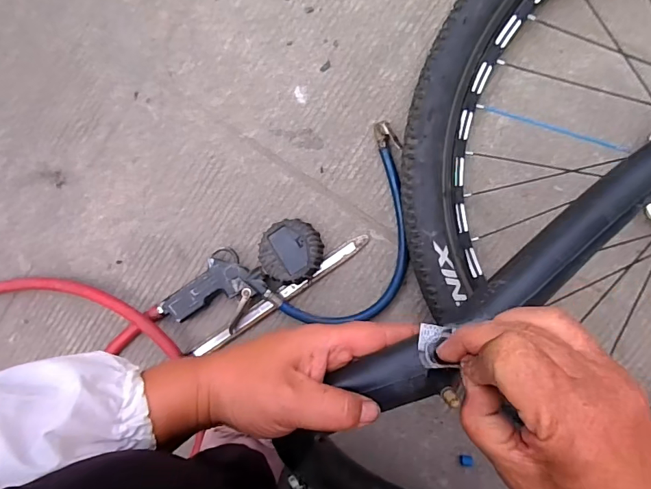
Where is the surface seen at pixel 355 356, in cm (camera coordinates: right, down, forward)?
(1.9, 7.0, 26.8)

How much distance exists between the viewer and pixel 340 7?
19.98 inches

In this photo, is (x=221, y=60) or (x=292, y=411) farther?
(x=221, y=60)

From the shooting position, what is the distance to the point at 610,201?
0.305 meters

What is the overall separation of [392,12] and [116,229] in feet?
1.349

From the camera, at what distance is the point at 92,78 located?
0.538 metres

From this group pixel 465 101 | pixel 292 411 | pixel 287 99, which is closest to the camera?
pixel 292 411

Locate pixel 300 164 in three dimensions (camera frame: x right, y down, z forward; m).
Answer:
(-0.030, -0.091, 0.510)

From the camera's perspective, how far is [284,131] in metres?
0.513

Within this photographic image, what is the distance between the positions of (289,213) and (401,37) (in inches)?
9.12

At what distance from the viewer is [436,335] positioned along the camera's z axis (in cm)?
26.6

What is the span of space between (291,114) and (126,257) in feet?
0.869

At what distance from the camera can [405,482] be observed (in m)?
0.489

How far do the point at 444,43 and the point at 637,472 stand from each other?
0.389 m

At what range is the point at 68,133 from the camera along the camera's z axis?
0.537 meters

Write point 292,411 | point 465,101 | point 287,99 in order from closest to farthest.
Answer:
point 292,411, point 465,101, point 287,99

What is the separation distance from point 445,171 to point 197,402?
1.063 ft

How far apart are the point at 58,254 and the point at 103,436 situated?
0.379m

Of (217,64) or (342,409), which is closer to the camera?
(342,409)

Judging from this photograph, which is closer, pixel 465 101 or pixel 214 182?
pixel 465 101

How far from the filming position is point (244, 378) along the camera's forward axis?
0.250 m

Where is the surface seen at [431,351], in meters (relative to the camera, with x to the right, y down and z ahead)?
(0.063, 0.065, 0.263)

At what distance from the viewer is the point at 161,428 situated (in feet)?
0.834
